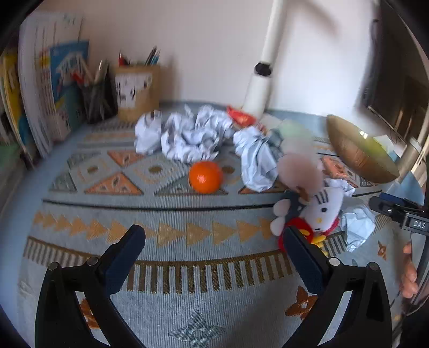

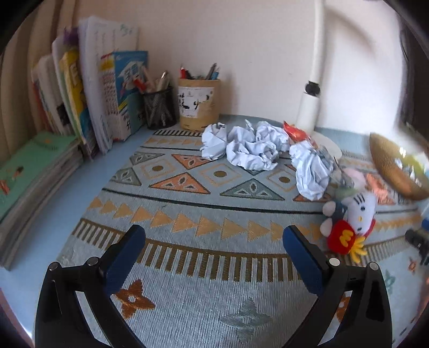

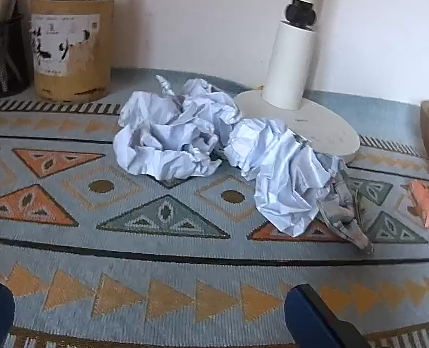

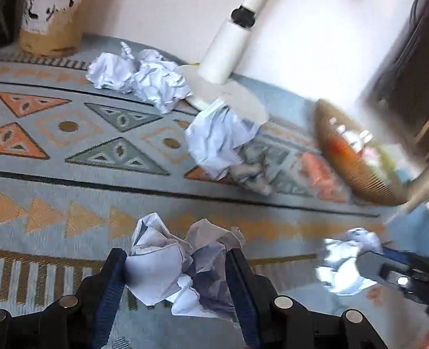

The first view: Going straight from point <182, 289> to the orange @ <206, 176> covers 0.117 m.
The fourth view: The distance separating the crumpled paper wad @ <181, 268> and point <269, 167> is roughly 0.217 m.
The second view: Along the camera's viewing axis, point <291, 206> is 0.197 m out.
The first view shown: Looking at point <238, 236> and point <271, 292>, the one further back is point <238, 236>.
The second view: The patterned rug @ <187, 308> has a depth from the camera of 0.106 m.
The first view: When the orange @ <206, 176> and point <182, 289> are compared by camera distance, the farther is the orange @ <206, 176>.
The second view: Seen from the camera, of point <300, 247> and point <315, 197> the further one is point <315, 197>.
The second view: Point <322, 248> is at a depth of 0.144 m.
